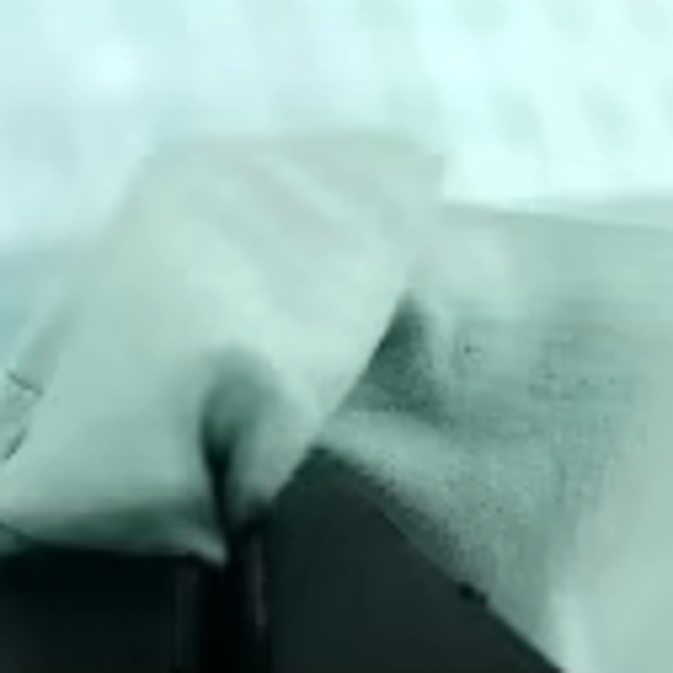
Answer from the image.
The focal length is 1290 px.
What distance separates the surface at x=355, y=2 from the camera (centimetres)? 62.1 cm
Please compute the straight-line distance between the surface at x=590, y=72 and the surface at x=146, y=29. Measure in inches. 10.3 in
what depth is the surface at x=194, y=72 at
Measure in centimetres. 55.5 cm
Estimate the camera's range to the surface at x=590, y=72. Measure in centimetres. 69.2 cm
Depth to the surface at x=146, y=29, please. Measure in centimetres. 54.9 cm
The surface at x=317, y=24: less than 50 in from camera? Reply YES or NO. YES
